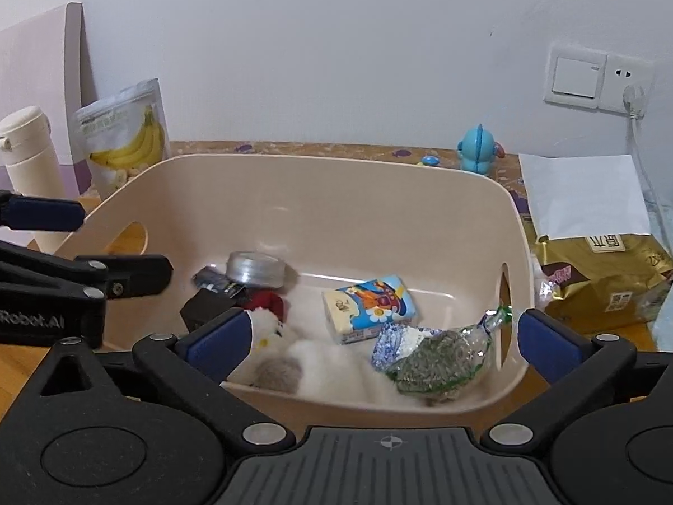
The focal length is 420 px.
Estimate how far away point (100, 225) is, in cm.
25.9
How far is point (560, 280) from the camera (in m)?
0.29
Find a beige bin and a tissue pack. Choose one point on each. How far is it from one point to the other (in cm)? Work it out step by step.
Beige bin: at (342, 222), depth ≈ 33.8 cm
Tissue pack: at (358, 311), depth ≈ 31.0 cm
Offset across the image ≈ 6.8 cm
Depth offset = 33.8 - 31.0 = 2.8 cm
Distance = sqrt(offset across the image^2 + depth offset^2) = sqrt(6.8^2 + 2.8^2) = 7.4 cm
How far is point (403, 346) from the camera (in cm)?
28.3
